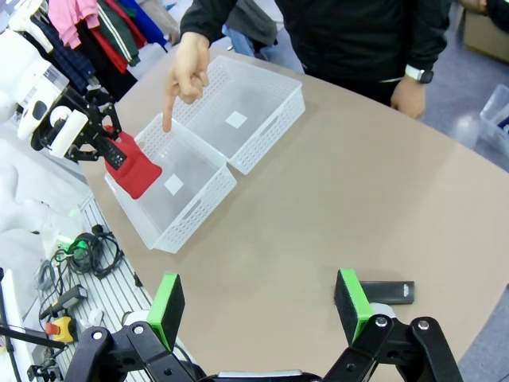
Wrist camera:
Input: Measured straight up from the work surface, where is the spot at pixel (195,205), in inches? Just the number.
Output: 2.2
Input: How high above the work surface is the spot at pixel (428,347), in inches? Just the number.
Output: 13.6
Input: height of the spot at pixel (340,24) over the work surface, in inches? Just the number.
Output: 4.3
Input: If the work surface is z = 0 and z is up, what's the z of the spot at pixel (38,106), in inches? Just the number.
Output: 13.9
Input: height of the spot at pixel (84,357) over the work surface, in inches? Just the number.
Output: 15.2
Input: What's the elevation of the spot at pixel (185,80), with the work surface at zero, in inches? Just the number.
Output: 7.9
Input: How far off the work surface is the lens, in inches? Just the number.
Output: 17.6
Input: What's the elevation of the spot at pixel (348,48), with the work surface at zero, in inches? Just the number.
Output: 1.7
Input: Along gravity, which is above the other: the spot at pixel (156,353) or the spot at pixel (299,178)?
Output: spot at pixel (156,353)
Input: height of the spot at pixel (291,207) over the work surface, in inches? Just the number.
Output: 0.0
